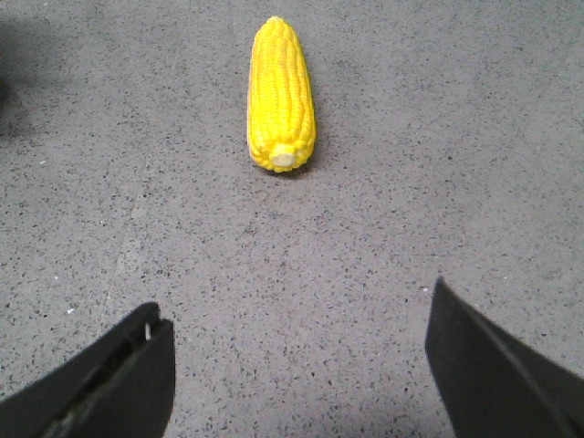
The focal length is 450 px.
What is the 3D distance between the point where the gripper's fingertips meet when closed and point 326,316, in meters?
0.165

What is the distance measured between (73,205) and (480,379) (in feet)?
1.011

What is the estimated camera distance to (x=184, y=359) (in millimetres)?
261

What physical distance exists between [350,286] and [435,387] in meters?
0.075

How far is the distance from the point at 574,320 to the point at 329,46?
1.040ft

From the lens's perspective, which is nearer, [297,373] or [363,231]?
[297,373]

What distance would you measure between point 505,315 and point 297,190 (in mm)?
160

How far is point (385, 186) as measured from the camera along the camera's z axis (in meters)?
0.340

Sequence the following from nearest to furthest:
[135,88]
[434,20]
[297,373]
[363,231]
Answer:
[297,373] < [363,231] < [135,88] < [434,20]

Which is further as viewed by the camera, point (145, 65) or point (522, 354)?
point (145, 65)

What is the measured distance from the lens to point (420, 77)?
0.421 metres

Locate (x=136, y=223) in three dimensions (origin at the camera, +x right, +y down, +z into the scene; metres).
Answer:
(-0.107, 0.010, 0.317)

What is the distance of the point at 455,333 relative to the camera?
9.8cm

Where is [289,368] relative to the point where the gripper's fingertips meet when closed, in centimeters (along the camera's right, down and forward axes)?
(-0.3, 5.9, 14.1)

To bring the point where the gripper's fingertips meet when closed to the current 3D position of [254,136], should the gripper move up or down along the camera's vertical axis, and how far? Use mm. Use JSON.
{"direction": "up", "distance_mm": 83}

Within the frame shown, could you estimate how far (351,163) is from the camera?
1.162ft

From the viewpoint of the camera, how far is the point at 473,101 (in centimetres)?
40.0

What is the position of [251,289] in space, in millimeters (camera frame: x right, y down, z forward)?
(-24, 52, 287)

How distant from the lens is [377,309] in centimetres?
28.0

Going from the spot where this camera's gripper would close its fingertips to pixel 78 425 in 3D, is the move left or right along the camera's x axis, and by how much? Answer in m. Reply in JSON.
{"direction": "left", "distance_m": 0.036}

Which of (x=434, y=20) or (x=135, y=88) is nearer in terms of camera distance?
(x=135, y=88)

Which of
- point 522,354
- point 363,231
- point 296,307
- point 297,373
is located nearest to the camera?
point 522,354

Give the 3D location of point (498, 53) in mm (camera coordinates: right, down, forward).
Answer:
(205, -152, 444)

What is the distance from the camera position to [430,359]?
114 mm

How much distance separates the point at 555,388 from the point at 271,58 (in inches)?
13.05

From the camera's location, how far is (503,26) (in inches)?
18.63

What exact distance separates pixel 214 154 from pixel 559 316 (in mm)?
263
